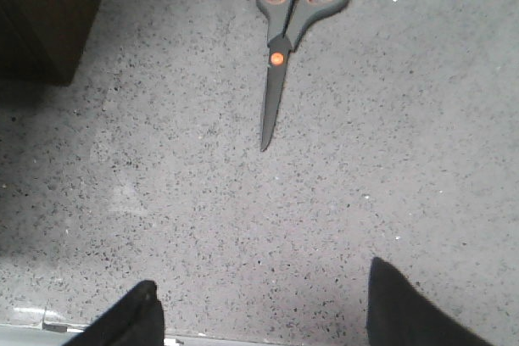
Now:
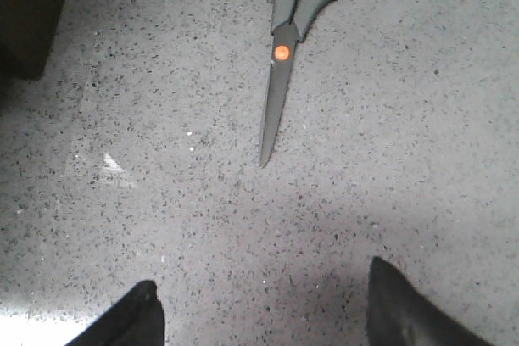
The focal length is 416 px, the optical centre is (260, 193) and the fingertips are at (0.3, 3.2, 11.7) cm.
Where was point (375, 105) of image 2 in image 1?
[360, 99]
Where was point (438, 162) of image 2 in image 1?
[418, 143]
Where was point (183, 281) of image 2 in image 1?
[195, 248]
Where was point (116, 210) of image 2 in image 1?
[134, 189]
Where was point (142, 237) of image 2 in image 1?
[157, 210]
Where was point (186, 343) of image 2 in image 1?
[198, 301]
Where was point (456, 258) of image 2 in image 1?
[442, 222]
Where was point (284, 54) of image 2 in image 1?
[279, 59]
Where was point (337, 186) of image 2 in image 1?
[330, 165]
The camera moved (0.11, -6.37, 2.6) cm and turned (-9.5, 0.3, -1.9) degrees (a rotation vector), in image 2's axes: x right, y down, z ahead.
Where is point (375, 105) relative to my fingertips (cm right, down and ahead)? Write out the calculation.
Match in image 1: (360, 99)
Lens distortion: small
Without the rotation = (360, 99) rotated by (9.5, -0.3, 1.9) degrees = (367, 27)
Shift in y = 27 - 105 = -78 px
Pixels from centre = 27 - 193 = -166 px
Depth = (focal length × move down - pixels from centre × move ahead) / shift = (416 × (-6.37) - (-166) × 2.6) / (-78) = (-2649.92 - (-431.6)) / (-78) = -2218.32 / (-78) = 28.4 cm
Right of the camera = (x - centre x) × depth / focal length = (375 - 260) × 28.4 / 416 = 7.9 cm
Down from the camera = (y - centre y) × depth / focal length = (105 - 193) × 28.4 / 416 = -6.0 cm
Offset = (right, down, depth) - fingertips = (7.9, -6.0, 28.4) - (0.3, 3.2, 11.7) = (7.6, -9.2, 16.7) cm
Between the fingers? no
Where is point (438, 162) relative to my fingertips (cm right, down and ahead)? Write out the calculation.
Match in image 1: (418, 143)
Lens distortion: small
Without the rotation = (418, 143) rotated by (9.5, -0.3, 1.9) degrees = (424, 77)
Shift in y = 77 - 162 = -85 px
Pixels from centre = 77 - 193 = -116 px
Depth = (focal length × move down - pixels from centre × move ahead) / shift = (416 × (-6.37) - (-116) × 2.6) / (-85) = (-2649.92 - (-301.6)) / (-85) = -2348.32 / (-85) = 27.6 cm
Right of the camera = (x - centre x) × depth / focal length = (438 - 260) × 27.6 / 416 = 11.8 cm
Down from the camera = (y - centre y) × depth / focal length = (162 - 193) × 27.6 / 416 = -2.1 cm
Offset = (right, down, depth) - fingertips = (11.8, -2.1, 27.6) - (0.3, 3.2, 11.7) = (11.5, -5.3, 15.9) cm
Between the fingers? no
